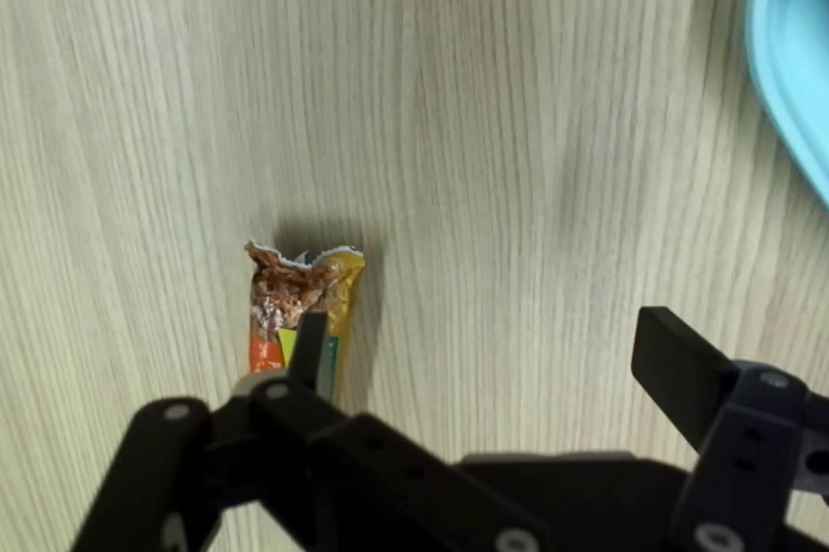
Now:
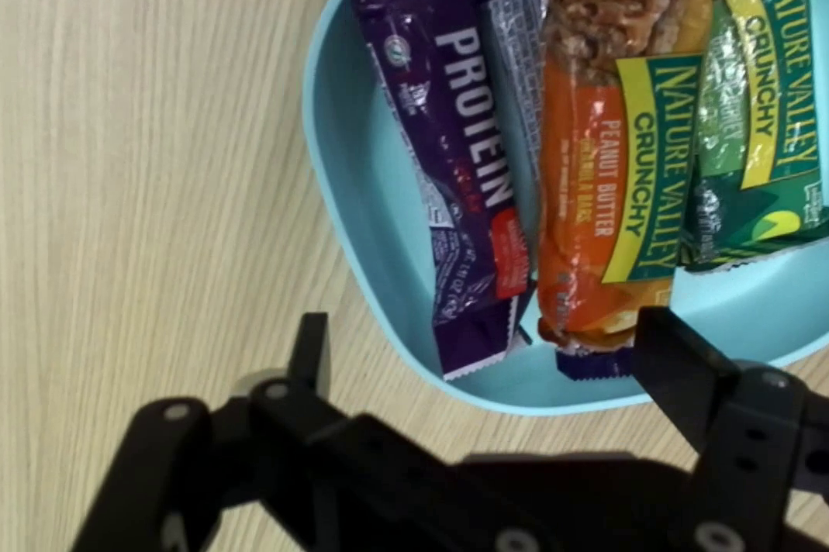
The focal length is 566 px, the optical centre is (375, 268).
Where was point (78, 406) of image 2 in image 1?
hidden
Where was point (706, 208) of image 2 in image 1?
out of view
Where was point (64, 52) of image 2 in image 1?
[412, 126]
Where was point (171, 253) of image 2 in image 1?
[557, 297]
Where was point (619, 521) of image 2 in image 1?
on the gripper
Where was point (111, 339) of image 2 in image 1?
[501, 413]
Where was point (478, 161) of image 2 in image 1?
out of view
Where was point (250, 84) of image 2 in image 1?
[624, 80]
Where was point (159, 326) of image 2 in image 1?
[554, 382]
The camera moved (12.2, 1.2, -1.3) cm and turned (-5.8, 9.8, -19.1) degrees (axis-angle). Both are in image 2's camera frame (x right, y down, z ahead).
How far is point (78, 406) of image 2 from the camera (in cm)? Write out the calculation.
Same point in image 1: hidden, so can't triangulate
Estimated depth ≈ 29.7 cm
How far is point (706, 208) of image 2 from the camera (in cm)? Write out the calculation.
Same point in image 1: out of view, so can't triangulate
Estimated depth ≈ 18.8 cm
